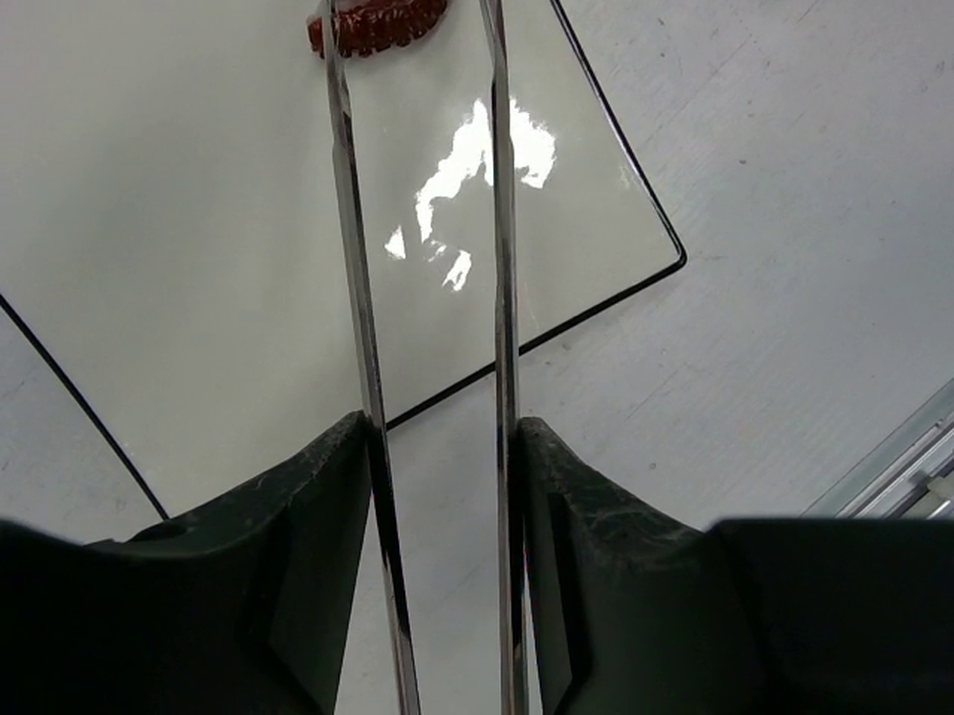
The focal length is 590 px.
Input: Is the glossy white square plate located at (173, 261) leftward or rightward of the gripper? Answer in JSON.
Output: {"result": "left"}
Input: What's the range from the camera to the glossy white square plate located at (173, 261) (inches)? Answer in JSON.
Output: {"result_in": 8.2}
